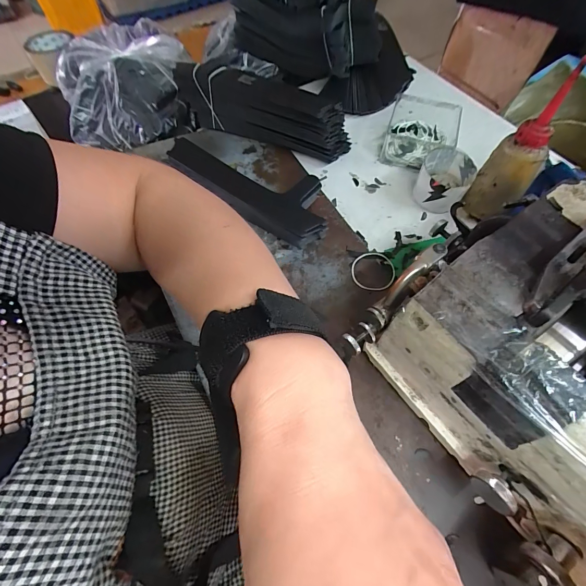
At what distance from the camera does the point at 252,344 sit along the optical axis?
0.14 m

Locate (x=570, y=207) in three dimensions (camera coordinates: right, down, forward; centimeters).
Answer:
(23.9, -7.4, 28.3)

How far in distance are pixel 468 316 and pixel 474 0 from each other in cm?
159.8

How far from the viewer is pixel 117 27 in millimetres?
620

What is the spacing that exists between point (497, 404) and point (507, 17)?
5.302 ft

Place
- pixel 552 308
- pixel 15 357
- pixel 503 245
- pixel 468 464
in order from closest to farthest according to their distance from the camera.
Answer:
pixel 15 357, pixel 552 308, pixel 503 245, pixel 468 464

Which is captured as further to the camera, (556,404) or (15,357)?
(556,404)

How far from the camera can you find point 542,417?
0.22m

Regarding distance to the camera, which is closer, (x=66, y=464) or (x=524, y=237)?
(x=66, y=464)

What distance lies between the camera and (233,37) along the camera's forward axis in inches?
22.23

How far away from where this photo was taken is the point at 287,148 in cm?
50.7

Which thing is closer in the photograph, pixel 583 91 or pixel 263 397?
pixel 263 397

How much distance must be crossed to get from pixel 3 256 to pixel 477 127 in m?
0.61

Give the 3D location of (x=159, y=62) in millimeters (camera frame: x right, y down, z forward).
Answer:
(-220, -380, 542)

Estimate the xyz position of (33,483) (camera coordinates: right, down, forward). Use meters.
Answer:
(-0.106, 0.077, 0.133)

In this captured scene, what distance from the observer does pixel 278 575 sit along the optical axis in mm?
97

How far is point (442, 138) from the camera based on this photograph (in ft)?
1.69

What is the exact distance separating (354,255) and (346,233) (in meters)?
0.04

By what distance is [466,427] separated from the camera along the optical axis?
11.29 inches

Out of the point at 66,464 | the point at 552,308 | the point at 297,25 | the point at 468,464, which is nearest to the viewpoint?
the point at 66,464

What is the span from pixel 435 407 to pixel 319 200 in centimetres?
30.1

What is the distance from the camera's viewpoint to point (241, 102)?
1.539ft

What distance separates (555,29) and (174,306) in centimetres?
153.2
